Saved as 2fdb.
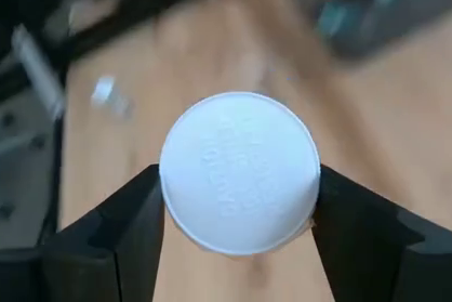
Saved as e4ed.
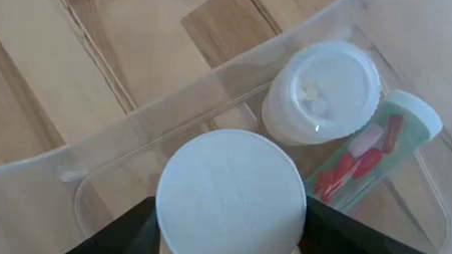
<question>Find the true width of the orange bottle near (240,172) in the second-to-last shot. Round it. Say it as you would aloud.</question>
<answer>four centimetres</answer>
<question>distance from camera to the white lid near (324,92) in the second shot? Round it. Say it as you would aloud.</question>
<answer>ten centimetres</answer>
